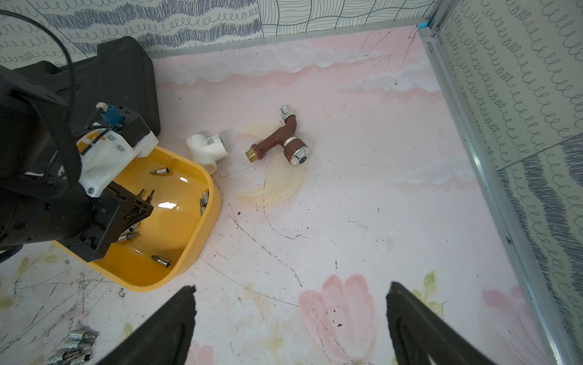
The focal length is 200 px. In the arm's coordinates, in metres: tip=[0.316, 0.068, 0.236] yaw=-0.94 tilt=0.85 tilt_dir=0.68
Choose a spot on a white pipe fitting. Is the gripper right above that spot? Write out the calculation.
White pipe fitting: at (207, 150)
Where the gripper would land: (296, 276)
Gap right in the picture ~ -0.144 m
Gap up in the picture ~ 0.174 m
Picture right, in the arm's axes = (cos(yaw), sin(yaw)) = (cos(-0.94), sin(-0.94)) = (0.590, -0.808)
Picture up, in the arm's axes = (-sin(yaw), cos(yaw)) = (0.808, 0.590)
Move = gap right * picture right + gap up * picture up = -0.144 * (0.590, -0.808) + 0.174 * (0.808, 0.590) = (0.056, 0.219) m
Target = tip + move = (0.316, 0.068) + (0.056, 0.219) = (0.372, 0.287) m
Length of the move = sqrt(0.056**2 + 0.219**2) = 0.226 m
Lined up (within 0.02 m)? 0.226 >= 0.02, so no
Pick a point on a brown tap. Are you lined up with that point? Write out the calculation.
Brown tap: at (296, 151)
Where the gripper would land: (296, 276)
Gap right in the picture ~ 0.001 m
Gap up in the picture ~ 0.169 m
Picture right, in the arm's axes = (cos(yaw), sin(yaw)) = (cos(-0.94), sin(-0.94)) = (0.590, -0.808)
Picture up, in the arm's axes = (-sin(yaw), cos(yaw)) = (0.808, 0.590)
Move = gap right * picture right + gap up * picture up = 0.001 * (0.590, -0.808) + 0.169 * (0.808, 0.590) = (0.137, 0.099) m
Target = tip + move = (0.316, 0.068) + (0.137, 0.099) = (0.453, 0.167) m
Length of the move = sqrt(0.137**2 + 0.099**2) = 0.169 m
Lined up (within 0.02 m)? 0.169 >= 0.02, so no
